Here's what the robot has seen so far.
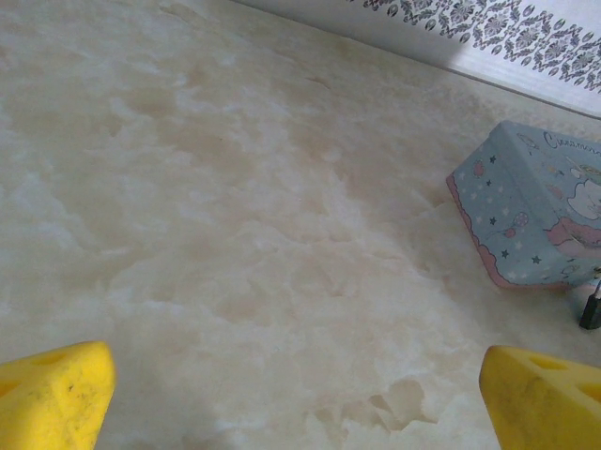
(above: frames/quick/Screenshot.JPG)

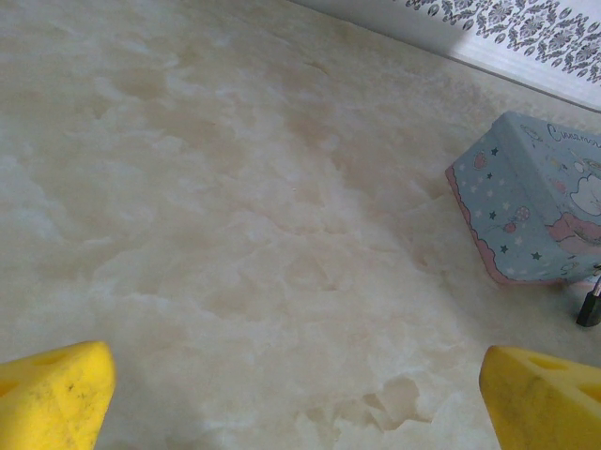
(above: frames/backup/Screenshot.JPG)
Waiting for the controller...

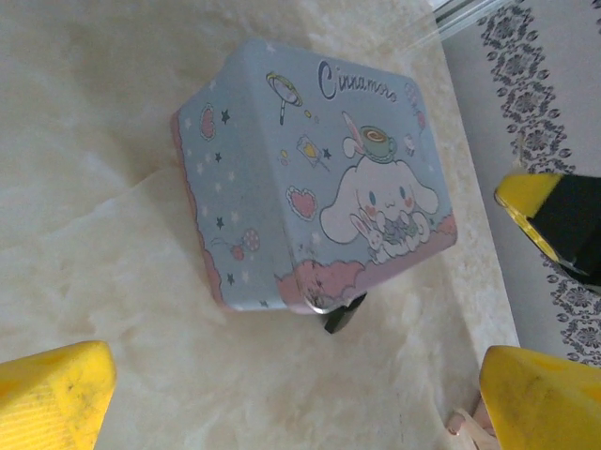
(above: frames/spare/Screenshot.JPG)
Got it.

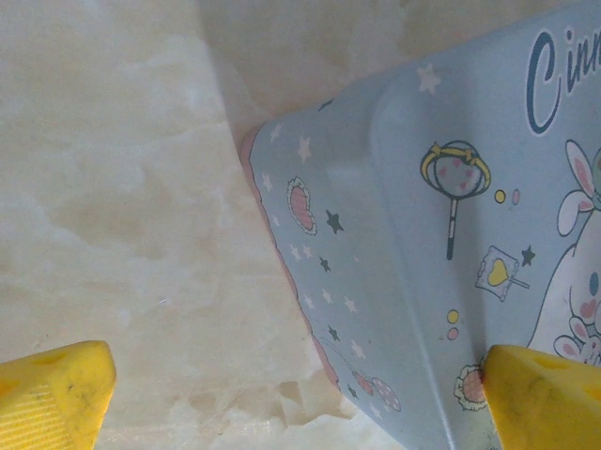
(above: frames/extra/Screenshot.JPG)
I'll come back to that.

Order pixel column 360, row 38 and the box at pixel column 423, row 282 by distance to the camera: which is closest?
Of pixel column 360, row 38 and the box at pixel column 423, row 282, the lower depth value goes to the box at pixel column 423, row 282.

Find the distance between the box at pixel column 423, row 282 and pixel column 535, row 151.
In the real scene, the box at pixel column 423, row 282 and pixel column 535, row 151 are separated by 46 mm, point to point.

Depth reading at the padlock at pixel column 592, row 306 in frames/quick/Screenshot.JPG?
The camera's distance to the padlock at pixel column 592, row 306 in frames/quick/Screenshot.JPG comes out to 307 mm.

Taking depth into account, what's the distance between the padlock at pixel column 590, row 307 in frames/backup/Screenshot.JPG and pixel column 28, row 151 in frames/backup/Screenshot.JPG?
The real-world distance between the padlock at pixel column 590, row 307 in frames/backup/Screenshot.JPG and pixel column 28, row 151 in frames/backup/Screenshot.JPG is approximately 424 mm.

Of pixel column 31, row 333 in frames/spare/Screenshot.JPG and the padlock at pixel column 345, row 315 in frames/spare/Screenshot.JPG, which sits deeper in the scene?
Of pixel column 31, row 333 in frames/spare/Screenshot.JPG and the padlock at pixel column 345, row 315 in frames/spare/Screenshot.JPG, the more remote from the camera is the padlock at pixel column 345, row 315 in frames/spare/Screenshot.JPG.

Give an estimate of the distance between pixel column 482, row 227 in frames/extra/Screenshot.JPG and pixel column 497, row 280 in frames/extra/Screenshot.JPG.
Going straight from pixel column 482, row 227 in frames/extra/Screenshot.JPG to pixel column 497, row 280 in frames/extra/Screenshot.JPG covers 16 mm.

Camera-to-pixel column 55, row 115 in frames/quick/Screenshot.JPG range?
In camera coordinates, pixel column 55, row 115 in frames/quick/Screenshot.JPG has a depth of 248 mm.

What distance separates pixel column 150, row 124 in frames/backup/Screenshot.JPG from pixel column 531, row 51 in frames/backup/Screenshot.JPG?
The 3D distance between pixel column 150, row 124 in frames/backup/Screenshot.JPG and pixel column 531, row 51 in frames/backup/Screenshot.JPG comes to 555 mm.

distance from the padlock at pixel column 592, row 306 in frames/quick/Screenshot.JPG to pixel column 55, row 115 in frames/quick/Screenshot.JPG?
The vector from the padlock at pixel column 592, row 306 in frames/quick/Screenshot.JPG to pixel column 55, row 115 in frames/quick/Screenshot.JPG has a length of 440 mm.

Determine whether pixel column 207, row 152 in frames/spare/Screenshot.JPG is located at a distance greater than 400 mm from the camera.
Nope.

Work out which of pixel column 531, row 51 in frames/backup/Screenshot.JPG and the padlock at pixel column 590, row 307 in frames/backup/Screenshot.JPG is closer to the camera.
Looking at pixel column 531, row 51 in frames/backup/Screenshot.JPG and the padlock at pixel column 590, row 307 in frames/backup/Screenshot.JPG, the camera sits closer to the padlock at pixel column 590, row 307 in frames/backup/Screenshot.JPG.

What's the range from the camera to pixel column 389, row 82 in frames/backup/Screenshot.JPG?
The picture puts pixel column 389, row 82 in frames/backup/Screenshot.JPG at a depth of 410 mm.

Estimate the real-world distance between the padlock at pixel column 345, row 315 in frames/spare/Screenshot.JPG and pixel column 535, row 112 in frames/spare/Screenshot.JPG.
The Euclidean distance from the padlock at pixel column 345, row 315 in frames/spare/Screenshot.JPG to pixel column 535, row 112 in frames/spare/Screenshot.JPG measures 498 mm.

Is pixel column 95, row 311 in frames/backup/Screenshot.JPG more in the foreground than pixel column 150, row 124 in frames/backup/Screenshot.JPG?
Yep.

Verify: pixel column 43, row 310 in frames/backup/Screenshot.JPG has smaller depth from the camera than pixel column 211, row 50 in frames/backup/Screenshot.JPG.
Yep.

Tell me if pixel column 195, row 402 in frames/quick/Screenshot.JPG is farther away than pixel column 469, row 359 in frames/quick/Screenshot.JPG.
Nope.

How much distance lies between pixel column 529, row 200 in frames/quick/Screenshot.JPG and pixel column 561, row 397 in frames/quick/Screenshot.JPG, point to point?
A string stretched from pixel column 529, row 200 in frames/quick/Screenshot.JPG to pixel column 561, row 397 in frames/quick/Screenshot.JPG would measure 259 mm.

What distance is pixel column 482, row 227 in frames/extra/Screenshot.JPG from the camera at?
Pixel column 482, row 227 in frames/extra/Screenshot.JPG has a depth from the camera of 84 mm.

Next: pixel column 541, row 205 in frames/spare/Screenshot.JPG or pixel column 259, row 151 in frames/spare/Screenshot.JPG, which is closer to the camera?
Comparing pixel column 541, row 205 in frames/spare/Screenshot.JPG and pixel column 259, row 151 in frames/spare/Screenshot.JPG, the smaller distance from the camera belongs to pixel column 259, row 151 in frames/spare/Screenshot.JPG.

